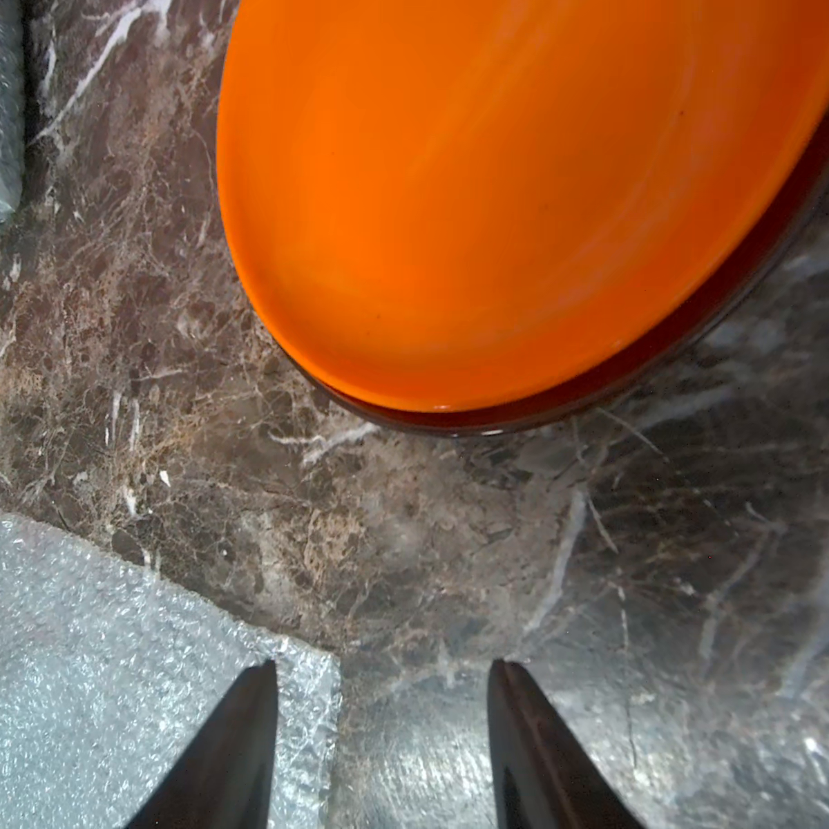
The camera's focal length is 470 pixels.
[request] What is the lateral distance, with direction, from the gripper tips to the orange plate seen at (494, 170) in centimeters?
[reply] Right by 3.0 centimeters.
[request] How far forward, along the gripper's axis, is the orange plate from the tips of the jaws in centimeters?
[reply] 7.2 centimeters.
[request] Is the bubble wrap seen at (61, 678) less than 40 centimeters from where the fingers end? Answer yes or no.
[reply] Yes.
